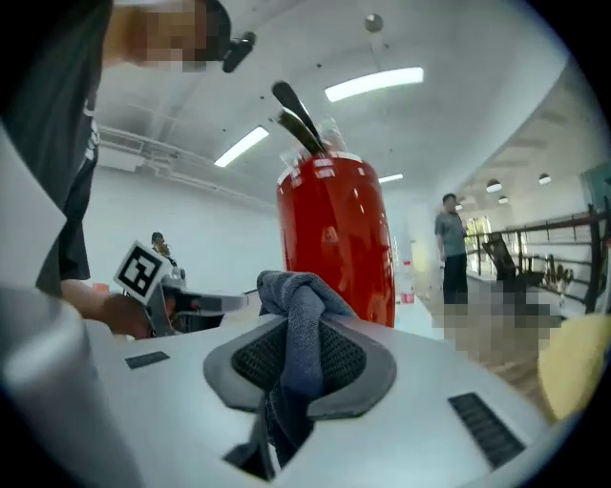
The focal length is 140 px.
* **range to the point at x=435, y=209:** 11.6 ft
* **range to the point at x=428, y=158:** 9.9 ft
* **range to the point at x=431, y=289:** 7.7 ft
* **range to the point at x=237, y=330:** 0.2 ft
